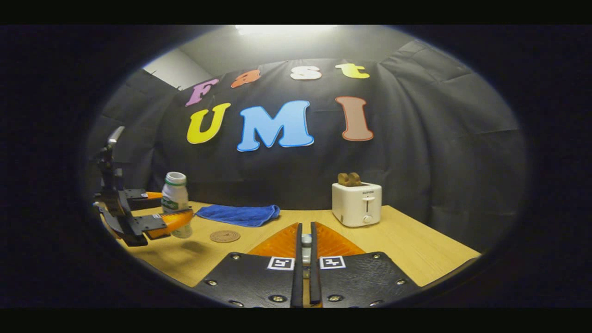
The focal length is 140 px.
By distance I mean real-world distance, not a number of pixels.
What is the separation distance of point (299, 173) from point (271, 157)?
153 mm

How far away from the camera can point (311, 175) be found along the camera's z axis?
615mm

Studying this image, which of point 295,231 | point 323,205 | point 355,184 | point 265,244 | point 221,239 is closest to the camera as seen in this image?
point 265,244

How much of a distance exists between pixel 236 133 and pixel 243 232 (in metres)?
0.557

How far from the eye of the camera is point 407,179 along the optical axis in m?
0.516

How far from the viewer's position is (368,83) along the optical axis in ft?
1.713

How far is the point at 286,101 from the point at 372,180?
1.972ft

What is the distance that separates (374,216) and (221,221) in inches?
22.95

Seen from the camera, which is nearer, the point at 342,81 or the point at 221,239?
the point at 221,239

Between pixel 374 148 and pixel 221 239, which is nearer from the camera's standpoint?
pixel 221 239

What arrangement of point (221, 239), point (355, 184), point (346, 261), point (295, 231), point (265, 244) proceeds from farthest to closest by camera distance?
point (355, 184) → point (221, 239) → point (295, 231) → point (265, 244) → point (346, 261)

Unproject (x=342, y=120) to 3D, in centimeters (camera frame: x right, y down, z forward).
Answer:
(21.3, -29.7, 57.3)

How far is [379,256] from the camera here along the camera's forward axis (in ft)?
0.197

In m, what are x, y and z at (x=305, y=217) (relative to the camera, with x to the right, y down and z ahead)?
(0.037, 0.183, 0.554)

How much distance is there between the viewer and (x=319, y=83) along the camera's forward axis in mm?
572

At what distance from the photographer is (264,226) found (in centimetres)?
46.2

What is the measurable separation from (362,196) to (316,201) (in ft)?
0.852

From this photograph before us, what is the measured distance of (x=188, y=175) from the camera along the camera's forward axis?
0.723 meters

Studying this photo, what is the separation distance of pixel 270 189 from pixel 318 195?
222mm

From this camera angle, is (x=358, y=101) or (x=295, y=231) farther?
(x=358, y=101)

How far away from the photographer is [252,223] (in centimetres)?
48.1

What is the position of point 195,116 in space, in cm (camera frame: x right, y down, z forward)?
(-70.3, -48.6, 66.9)

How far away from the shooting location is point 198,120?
0.683 metres
